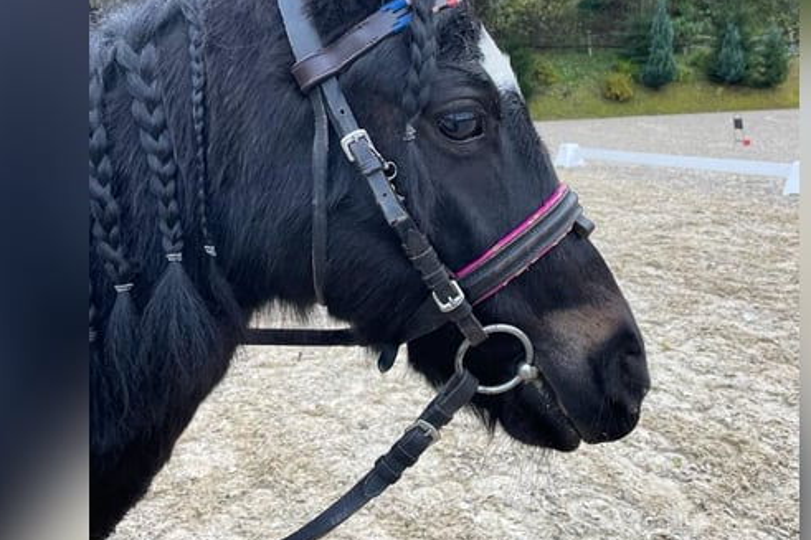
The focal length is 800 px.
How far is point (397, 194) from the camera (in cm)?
64.4
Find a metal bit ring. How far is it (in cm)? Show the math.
Position in the image: (522, 369)
Edges: (458, 354), (535, 367)
Size in pixels = √((535 - 458)² + (367 - 354)²) = 78 px
Real size ≈ 7.0 cm
Distance = focal length × real size / size in pixels = 800 × 7.0 / 78 = 71.8 cm
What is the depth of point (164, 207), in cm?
60.8
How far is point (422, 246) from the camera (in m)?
0.65
